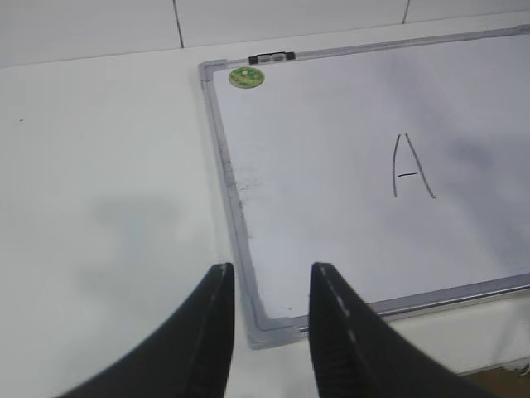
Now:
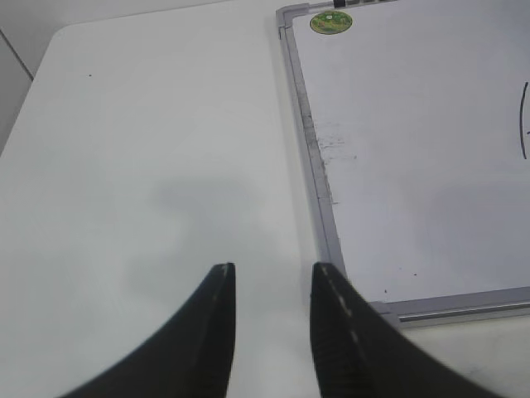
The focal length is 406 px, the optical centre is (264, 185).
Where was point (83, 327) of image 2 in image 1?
[24, 361]
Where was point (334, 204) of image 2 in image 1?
[249, 238]
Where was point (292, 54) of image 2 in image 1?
[213, 105]
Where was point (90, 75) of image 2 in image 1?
[20, 121]
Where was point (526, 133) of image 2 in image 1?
[397, 176]
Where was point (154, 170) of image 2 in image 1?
[88, 213]
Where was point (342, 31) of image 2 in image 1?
[256, 85]
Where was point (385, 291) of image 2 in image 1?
[289, 308]
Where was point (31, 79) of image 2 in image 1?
out of view
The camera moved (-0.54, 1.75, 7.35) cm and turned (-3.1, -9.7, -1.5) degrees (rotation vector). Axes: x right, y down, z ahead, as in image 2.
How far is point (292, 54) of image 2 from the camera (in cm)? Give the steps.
Same point in image 1: (213, 105)
Lens distortion: small
With the camera's turn undone = (213, 105) rotated by (3.1, 9.7, 1.5) degrees = (284, 82)
Disparity in y = 82 − 54 = 28 px
Pixels from centre = 82 − 185 = -103 px
Depth = (focal length × move down − pixels from centre × move ahead) ÷ disparity = (406 × 1.75 − (-103) × 7.35) ÷ 28 = (710.5 − (-757.05)) ÷ 28 = 1467.55 ÷ 28 = 52.4 cm
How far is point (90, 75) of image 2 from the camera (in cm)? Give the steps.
Same point in image 1: (20, 121)
Lens distortion: small
With the camera's turn undone = (20, 121) rotated by (3.1, 9.7, 1.5) degrees = (106, 99)
Disparity in y = 99 − 75 = 24 px
Pixels from centre = 99 − 185 = -86 px
Depth = (focal length × move down − pixels from centre × move ahead) ÷ disparity = (406 × 1.75 − (-86) × 7.35) ÷ 24 = (710.5 − (-632.1)) ÷ 24 = 1342.6 ÷ 24 = 55.9 cm
